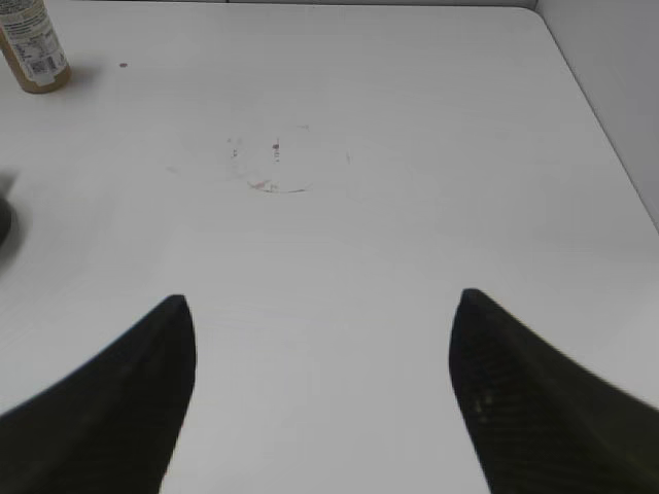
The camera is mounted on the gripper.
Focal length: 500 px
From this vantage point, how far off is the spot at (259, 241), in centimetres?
roughly 39.6 cm
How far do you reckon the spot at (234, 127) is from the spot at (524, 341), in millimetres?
roughly 425 mm
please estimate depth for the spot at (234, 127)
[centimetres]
roughly 48.2 cm
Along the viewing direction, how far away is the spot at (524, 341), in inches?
roughly 3.7 in
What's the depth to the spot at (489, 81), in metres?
roughly 0.540 m
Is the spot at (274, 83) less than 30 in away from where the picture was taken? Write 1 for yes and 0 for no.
1
